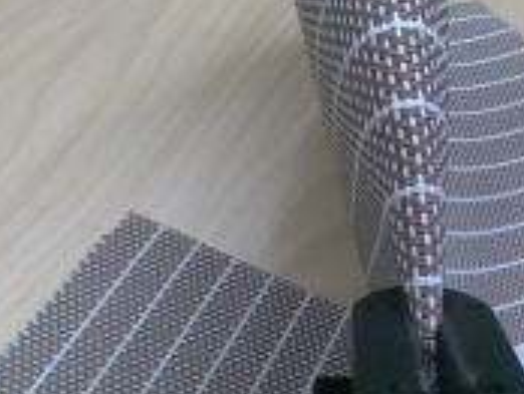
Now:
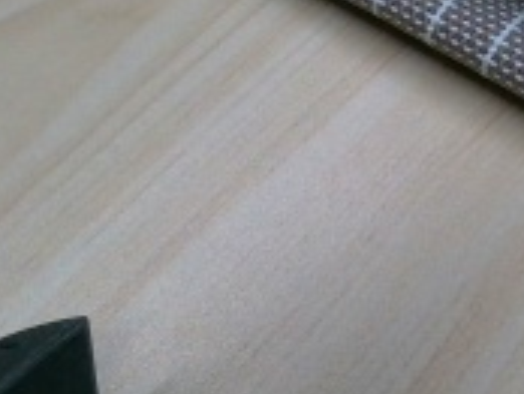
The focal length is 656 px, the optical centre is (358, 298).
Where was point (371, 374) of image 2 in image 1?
out of view
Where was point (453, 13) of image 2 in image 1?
out of view
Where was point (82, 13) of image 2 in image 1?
out of view
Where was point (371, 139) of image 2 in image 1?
out of view
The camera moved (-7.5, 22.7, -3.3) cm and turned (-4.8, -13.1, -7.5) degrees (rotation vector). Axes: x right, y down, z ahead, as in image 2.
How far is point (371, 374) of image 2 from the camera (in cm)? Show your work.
Match in image 1: out of view, so can't triangulate
Estimated depth ≈ 10.4 cm
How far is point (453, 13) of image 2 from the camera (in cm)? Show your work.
Match in image 1: out of view, so can't triangulate
Estimated depth ≈ 12.5 cm
